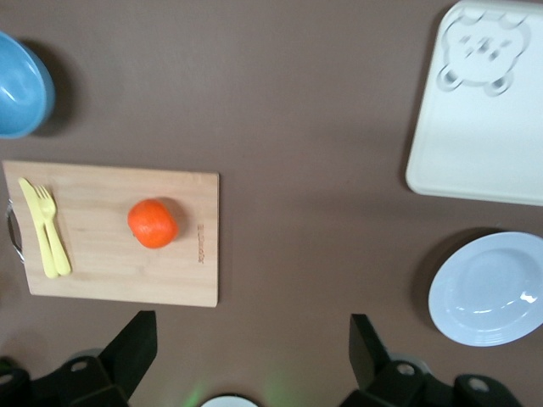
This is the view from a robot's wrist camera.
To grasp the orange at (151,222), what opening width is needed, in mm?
55 millimeters

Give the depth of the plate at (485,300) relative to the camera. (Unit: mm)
576 millimeters

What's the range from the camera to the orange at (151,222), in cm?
45.7 centimeters

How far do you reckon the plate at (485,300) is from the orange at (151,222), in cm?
57.6 centimeters

